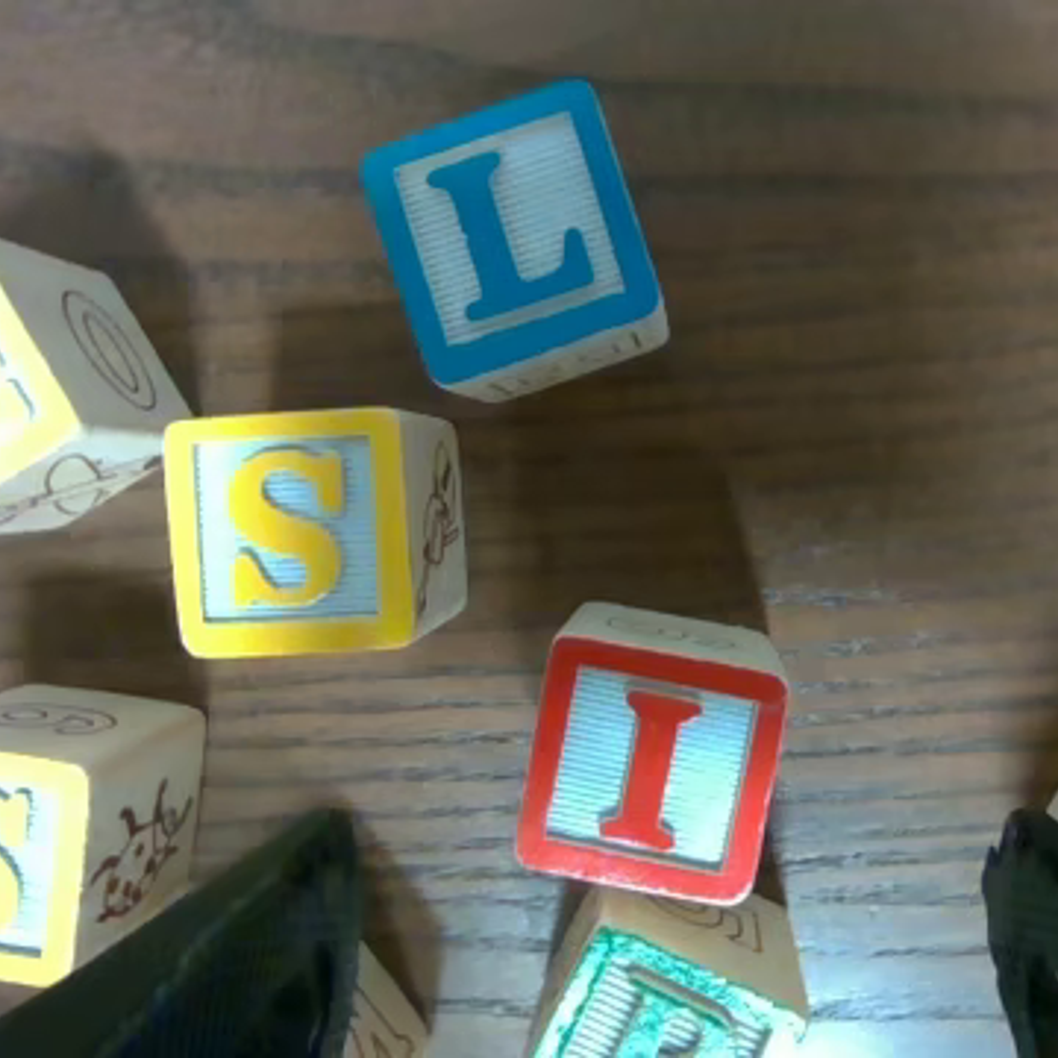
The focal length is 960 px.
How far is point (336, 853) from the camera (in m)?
0.092
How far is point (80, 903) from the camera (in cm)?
12.2
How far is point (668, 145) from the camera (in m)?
0.143
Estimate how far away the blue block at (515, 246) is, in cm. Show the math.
Real span ≈ 3.0 cm
Opposite edges: (398, 287), (631, 207)
Span in pixels = sqrt((631 - 398)^2 + (287 - 207)^2) = 246 px
Depth = focal length * real span / span in pixels = 960 * 3.0 / 246 = 11.7 cm
